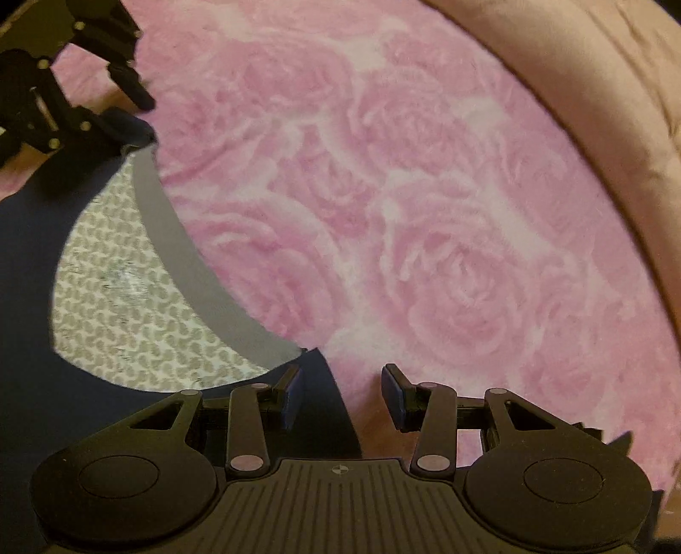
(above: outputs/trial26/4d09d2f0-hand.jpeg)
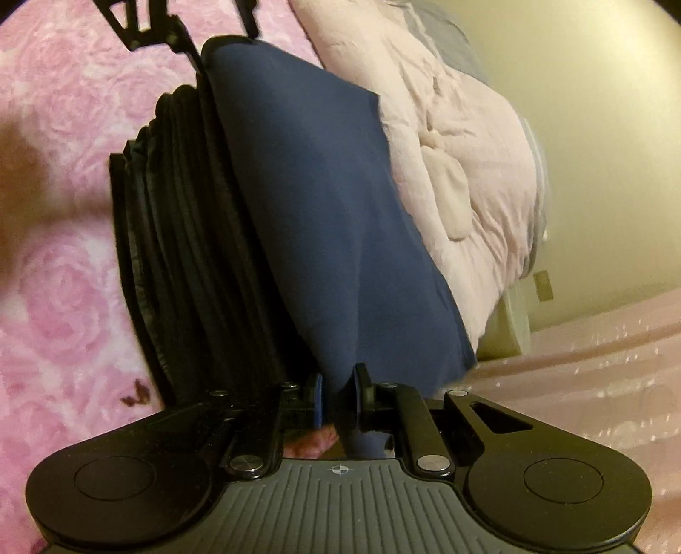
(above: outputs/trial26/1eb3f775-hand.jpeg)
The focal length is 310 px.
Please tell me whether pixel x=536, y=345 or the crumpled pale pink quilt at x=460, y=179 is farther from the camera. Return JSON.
{"result": "pixel x=536, y=345"}

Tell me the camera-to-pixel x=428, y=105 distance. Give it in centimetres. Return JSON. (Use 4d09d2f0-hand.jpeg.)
{"result_cm": 24.2}

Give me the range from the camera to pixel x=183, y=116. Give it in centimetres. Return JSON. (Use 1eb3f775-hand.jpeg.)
{"result_cm": 20.1}

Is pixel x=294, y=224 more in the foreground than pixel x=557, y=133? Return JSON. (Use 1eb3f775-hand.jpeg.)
{"result": true}

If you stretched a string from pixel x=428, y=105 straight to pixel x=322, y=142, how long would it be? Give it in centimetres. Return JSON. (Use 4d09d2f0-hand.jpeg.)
{"result_cm": 11.4}

